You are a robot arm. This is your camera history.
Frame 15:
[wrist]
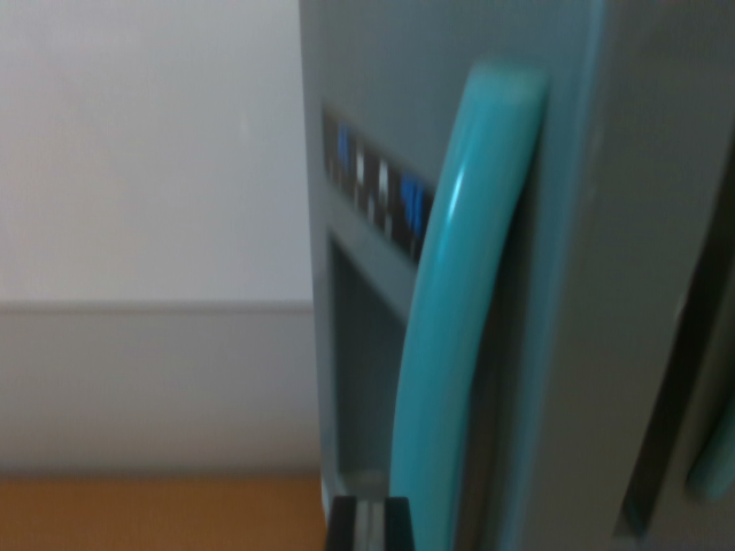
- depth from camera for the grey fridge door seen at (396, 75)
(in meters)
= 0.211
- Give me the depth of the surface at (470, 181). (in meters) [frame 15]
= 0.159
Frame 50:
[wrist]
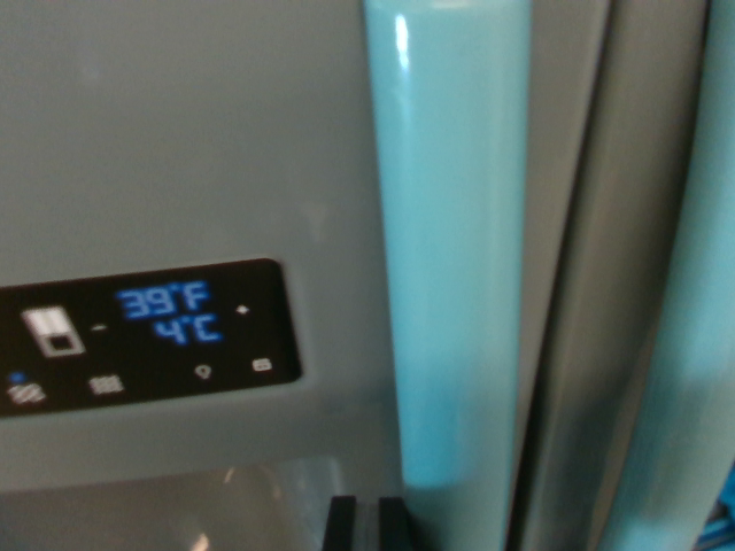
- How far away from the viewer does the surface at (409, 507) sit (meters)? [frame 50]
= 0.136
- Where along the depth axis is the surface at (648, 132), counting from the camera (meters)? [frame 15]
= 0.149
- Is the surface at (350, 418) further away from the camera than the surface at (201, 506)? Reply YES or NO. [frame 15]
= NO
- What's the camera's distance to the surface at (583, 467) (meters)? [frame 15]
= 0.205
